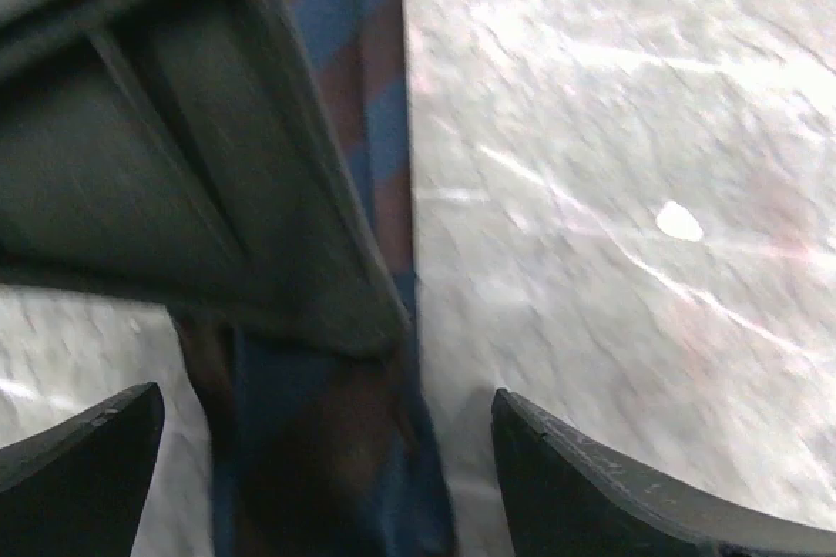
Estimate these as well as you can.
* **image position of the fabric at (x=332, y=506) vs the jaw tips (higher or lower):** lower
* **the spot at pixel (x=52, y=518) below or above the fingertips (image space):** below
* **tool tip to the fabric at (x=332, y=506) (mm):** 26
